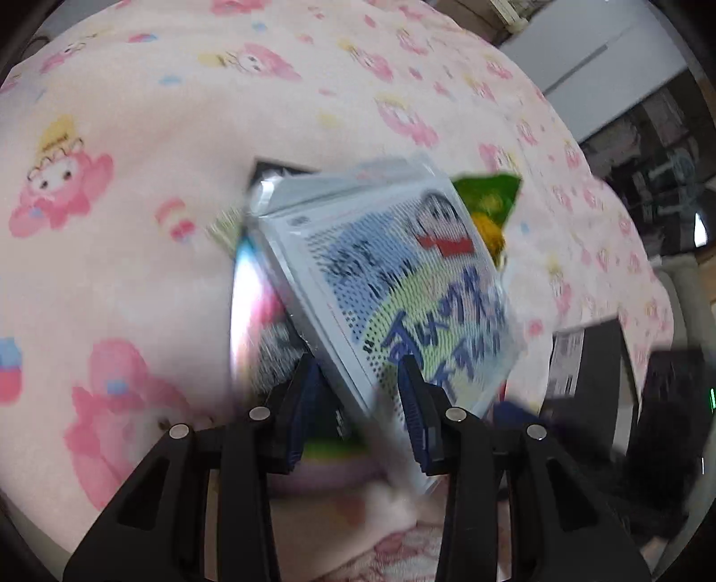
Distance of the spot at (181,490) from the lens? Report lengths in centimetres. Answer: ~4.4 cm
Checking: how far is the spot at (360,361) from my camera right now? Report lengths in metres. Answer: ~0.116 m
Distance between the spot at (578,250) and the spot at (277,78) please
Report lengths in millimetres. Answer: ~675 mm
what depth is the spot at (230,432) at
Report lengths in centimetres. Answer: ~6.7 cm
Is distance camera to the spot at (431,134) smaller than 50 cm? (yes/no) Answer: Yes
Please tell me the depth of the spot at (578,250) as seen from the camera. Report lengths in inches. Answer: ~19.1 in
